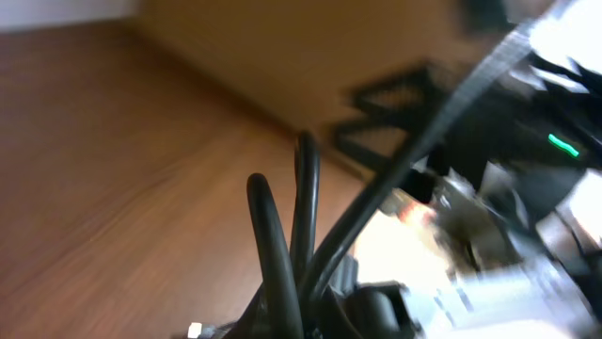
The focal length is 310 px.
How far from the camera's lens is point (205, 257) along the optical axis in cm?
45.1

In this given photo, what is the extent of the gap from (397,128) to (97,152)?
0.49 meters

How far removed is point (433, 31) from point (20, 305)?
821 mm

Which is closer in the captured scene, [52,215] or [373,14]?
[52,215]

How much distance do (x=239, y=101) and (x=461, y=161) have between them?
0.71 m

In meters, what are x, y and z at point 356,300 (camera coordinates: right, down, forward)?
(0.065, 0.155, 0.362)

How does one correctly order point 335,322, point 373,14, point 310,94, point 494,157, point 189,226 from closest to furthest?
point 335,322, point 494,157, point 189,226, point 373,14, point 310,94

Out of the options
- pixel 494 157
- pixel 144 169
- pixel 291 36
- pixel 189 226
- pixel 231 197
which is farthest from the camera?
pixel 291 36

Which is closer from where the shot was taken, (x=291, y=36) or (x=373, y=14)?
(x=373, y=14)

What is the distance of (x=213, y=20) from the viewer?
0.80m

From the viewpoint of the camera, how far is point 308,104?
840 mm

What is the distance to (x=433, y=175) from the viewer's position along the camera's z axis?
0.605 ft

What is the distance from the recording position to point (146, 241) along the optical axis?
1.385 feet

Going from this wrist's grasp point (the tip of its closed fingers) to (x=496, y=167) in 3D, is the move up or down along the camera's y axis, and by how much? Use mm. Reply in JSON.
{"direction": "up", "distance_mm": 36}

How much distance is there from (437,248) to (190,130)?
2466mm

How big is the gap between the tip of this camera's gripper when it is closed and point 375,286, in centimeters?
30.5

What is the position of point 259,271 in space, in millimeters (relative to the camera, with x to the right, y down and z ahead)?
(-67, 160, 481)

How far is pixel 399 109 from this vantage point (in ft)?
0.58

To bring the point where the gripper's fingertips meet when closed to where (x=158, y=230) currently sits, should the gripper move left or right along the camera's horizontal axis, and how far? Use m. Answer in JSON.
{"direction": "left", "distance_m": 0.208}

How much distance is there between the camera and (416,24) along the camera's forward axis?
680 mm

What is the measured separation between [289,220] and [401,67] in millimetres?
455

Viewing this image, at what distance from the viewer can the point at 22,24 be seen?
0.59m

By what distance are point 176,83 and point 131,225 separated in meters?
0.42

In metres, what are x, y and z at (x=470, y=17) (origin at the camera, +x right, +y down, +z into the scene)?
(0.097, -0.087, 0.173)

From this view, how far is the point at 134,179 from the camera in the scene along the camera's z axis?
1.584ft

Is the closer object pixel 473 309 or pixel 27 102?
pixel 473 309

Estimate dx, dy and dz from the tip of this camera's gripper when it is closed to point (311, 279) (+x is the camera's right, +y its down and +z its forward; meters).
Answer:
(0.004, -0.006, -0.016)
